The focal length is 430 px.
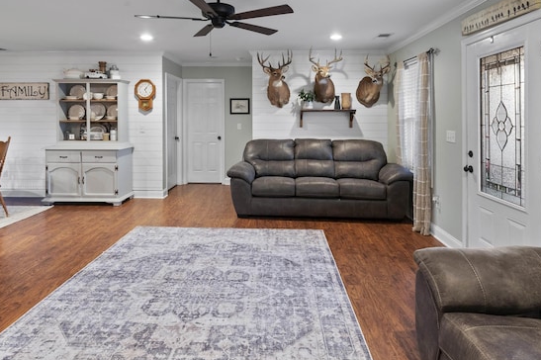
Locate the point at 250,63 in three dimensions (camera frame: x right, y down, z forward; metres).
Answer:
(-0.38, -2.20, 8.10)

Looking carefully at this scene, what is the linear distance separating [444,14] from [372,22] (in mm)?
790

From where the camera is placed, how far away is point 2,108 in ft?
23.2

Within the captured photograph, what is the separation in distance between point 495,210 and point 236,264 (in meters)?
2.21

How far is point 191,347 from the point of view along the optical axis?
7.28ft

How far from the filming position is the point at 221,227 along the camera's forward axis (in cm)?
503

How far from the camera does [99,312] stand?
8.66 feet

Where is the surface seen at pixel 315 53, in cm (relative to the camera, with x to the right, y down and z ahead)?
(69, -196, 664)

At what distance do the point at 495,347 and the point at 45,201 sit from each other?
6457 mm

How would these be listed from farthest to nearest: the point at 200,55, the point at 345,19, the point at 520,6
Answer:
the point at 200,55 → the point at 345,19 → the point at 520,6

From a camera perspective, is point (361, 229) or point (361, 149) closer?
point (361, 229)

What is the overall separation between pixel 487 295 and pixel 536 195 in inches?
64.1

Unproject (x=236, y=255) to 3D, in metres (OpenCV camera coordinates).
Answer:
(-0.31, 0.69, 3.89)

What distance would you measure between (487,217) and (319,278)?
5.23 feet

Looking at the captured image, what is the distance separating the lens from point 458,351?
1538mm

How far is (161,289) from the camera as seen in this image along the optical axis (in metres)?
3.04

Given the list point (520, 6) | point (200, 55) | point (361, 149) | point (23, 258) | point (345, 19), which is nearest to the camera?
point (520, 6)

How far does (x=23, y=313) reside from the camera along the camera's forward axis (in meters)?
2.65

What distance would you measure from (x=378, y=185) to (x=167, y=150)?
3.87m

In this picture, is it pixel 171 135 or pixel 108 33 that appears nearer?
pixel 108 33

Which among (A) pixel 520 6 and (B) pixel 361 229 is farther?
(B) pixel 361 229

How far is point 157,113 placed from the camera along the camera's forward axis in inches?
273

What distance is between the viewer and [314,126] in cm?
673
